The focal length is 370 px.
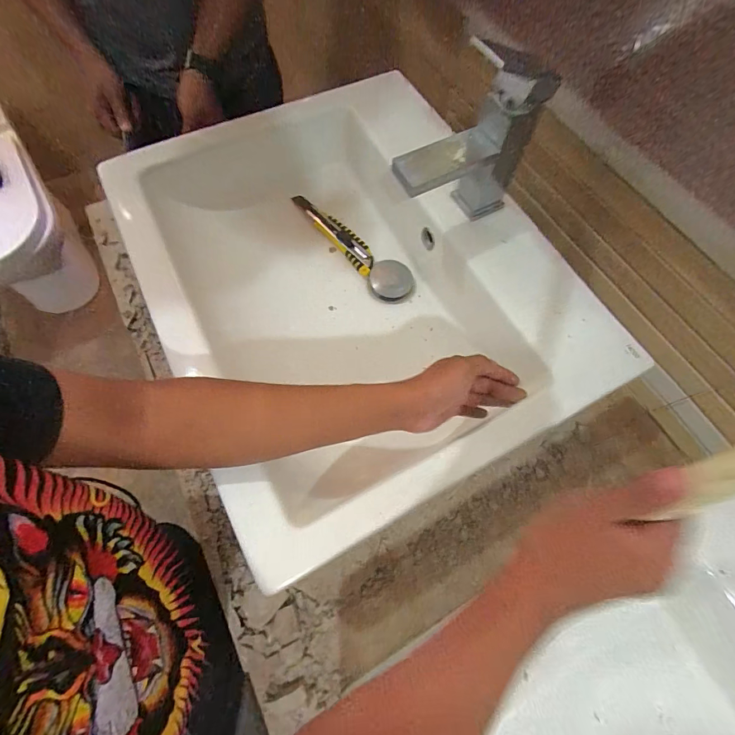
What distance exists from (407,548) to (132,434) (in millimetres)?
342

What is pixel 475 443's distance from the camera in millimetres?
365

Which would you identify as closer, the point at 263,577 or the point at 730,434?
the point at 263,577

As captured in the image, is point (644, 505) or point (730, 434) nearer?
point (644, 505)

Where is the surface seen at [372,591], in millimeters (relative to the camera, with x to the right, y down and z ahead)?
(6, 272, 447)

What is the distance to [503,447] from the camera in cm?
36.4

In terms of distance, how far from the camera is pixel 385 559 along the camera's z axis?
1.501 feet

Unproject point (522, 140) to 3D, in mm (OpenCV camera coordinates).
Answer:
(175, -256, 414)

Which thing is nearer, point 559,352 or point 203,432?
point 203,432

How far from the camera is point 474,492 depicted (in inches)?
19.45

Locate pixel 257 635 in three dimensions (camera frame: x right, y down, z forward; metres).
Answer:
(-0.127, 0.311, 0.427)

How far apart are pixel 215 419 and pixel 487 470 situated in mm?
366

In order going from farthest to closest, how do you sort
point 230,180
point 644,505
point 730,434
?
point 230,180 > point 730,434 > point 644,505

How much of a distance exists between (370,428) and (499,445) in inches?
5.19

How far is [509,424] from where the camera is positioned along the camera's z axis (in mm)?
375

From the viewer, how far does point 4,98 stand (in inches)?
56.48

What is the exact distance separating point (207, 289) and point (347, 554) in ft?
1.285

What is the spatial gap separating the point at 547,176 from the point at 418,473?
18.07 inches

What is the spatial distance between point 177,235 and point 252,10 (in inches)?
10.98

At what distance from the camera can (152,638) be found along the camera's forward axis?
290 millimetres

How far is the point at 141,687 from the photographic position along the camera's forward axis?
25.1cm

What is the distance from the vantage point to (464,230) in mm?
474

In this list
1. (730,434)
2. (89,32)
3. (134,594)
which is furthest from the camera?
(89,32)
